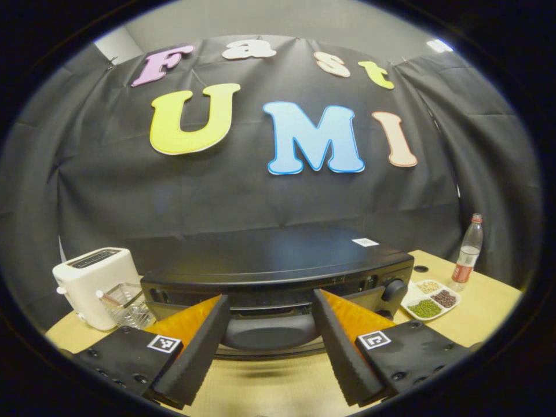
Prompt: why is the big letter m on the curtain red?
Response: it's blue, not red

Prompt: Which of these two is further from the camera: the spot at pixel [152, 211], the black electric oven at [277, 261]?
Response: the spot at pixel [152, 211]

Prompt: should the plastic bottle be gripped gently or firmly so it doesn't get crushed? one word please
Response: gently

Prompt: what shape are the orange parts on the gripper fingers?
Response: they look roughly triangular.

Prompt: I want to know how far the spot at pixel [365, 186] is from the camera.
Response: 62.5 cm

